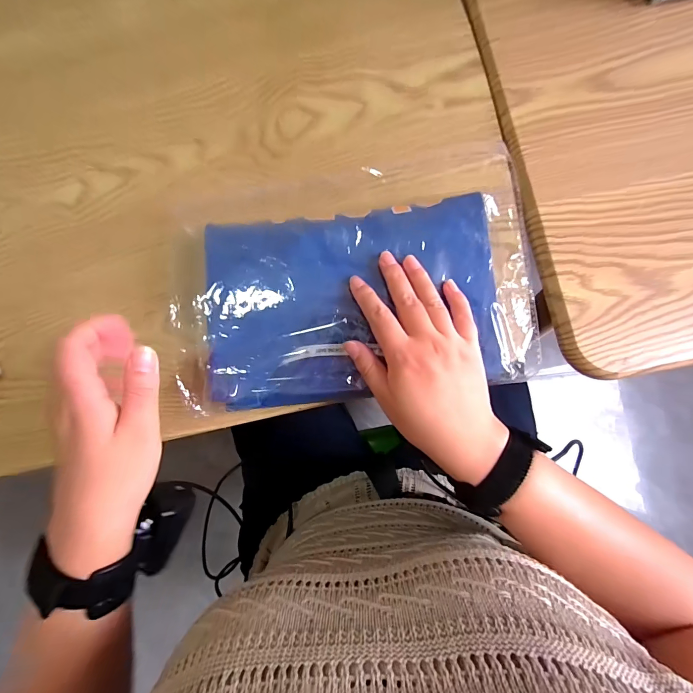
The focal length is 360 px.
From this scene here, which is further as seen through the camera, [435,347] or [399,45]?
[399,45]

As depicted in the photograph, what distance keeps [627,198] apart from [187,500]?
459 millimetres

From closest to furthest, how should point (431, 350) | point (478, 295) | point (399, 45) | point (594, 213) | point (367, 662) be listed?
point (367, 662) < point (431, 350) < point (478, 295) < point (594, 213) < point (399, 45)

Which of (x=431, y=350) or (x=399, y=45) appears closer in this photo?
(x=431, y=350)

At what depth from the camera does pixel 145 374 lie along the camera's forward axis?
8.78 inches

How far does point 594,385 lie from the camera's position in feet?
3.480

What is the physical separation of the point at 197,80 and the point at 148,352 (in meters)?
0.331

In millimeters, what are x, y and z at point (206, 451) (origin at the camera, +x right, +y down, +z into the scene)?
(-400, 301, 1009)

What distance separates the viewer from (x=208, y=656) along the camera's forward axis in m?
0.180

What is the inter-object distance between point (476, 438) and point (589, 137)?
306mm

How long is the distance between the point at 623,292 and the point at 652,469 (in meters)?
0.999

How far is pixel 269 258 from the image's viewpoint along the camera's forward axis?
308 mm

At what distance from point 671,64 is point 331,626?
545mm

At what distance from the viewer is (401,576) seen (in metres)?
0.207

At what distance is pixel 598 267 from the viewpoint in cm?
33.2

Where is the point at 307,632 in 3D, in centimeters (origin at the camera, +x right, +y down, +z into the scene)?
(-2.1, 15.0, 18.3)

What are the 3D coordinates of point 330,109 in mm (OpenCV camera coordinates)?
(-17, -239, 378)

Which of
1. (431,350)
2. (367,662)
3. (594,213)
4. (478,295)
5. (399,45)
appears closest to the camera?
(367,662)

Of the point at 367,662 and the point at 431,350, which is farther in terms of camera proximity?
the point at 431,350

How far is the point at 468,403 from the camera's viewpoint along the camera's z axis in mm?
261

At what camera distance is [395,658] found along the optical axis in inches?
6.52

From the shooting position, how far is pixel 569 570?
0.246 meters

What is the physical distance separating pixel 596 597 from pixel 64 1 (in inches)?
29.07
